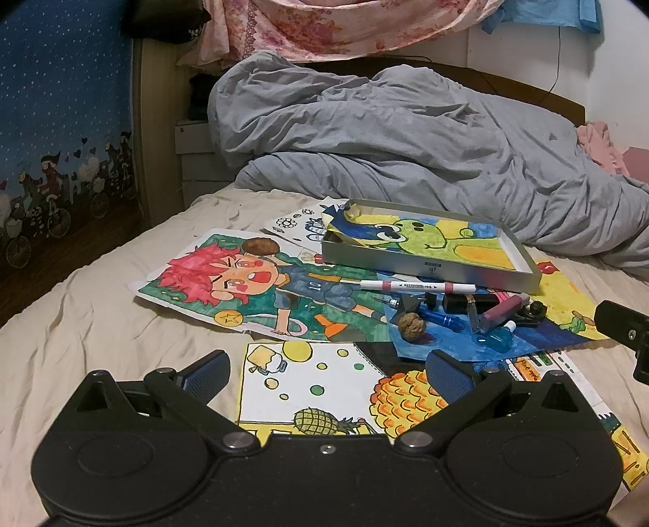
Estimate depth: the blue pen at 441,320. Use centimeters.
34.8 cm
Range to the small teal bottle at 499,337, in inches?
12.0 in
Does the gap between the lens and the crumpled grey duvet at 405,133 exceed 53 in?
no
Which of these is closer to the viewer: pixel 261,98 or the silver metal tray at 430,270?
the silver metal tray at 430,270
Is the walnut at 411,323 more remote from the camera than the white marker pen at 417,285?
no
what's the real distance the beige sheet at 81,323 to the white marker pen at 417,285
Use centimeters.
44.5 cm
